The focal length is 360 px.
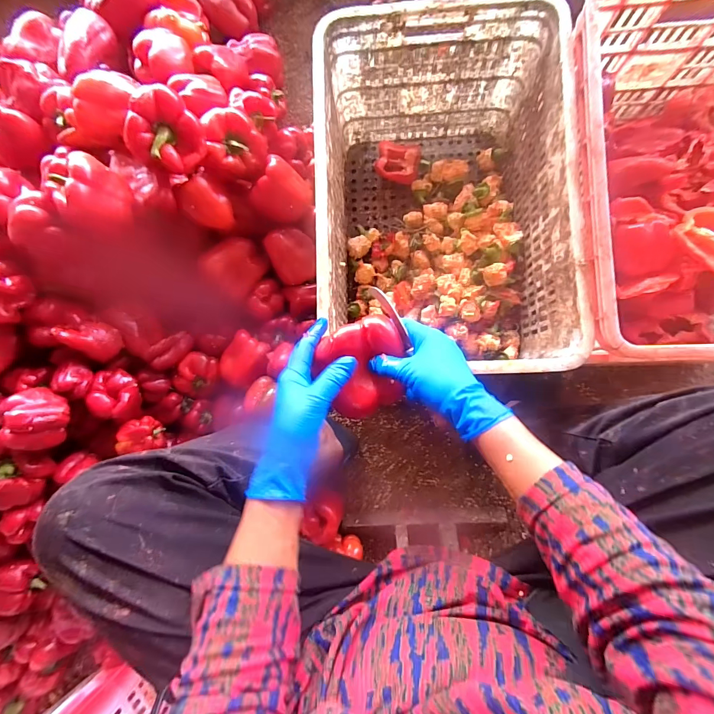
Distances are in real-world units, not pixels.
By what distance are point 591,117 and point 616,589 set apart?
0.54 meters

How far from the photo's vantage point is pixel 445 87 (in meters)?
0.65

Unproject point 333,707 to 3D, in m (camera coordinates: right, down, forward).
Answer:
(-0.017, 0.245, 0.254)

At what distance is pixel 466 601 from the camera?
1.179 ft

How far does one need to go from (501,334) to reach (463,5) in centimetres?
49.5

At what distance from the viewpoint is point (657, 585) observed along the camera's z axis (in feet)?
0.80

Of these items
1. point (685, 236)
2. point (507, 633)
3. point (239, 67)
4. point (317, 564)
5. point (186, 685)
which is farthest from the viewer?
point (239, 67)

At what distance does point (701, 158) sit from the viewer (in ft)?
1.91

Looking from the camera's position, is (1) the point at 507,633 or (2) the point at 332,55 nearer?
(1) the point at 507,633

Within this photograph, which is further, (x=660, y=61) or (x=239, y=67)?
(x=239, y=67)

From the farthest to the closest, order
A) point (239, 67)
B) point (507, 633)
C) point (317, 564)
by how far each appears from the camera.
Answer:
1. point (239, 67)
2. point (317, 564)
3. point (507, 633)

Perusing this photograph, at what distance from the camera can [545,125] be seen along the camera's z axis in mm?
540

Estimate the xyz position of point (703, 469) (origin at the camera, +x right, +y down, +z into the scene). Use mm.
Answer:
(300, 97, 315)

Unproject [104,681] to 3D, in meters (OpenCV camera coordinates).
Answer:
(-0.438, 0.563, 0.631)

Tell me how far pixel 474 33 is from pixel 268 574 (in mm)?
761

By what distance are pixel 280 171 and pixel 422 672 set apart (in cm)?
67.9

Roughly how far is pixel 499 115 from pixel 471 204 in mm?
195

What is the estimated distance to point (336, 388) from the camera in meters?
0.37

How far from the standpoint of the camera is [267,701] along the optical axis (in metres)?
0.28

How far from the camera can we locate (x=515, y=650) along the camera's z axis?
30.6 centimetres

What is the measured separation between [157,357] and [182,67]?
0.54 m

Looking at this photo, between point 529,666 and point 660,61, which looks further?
point 660,61

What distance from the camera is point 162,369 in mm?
652
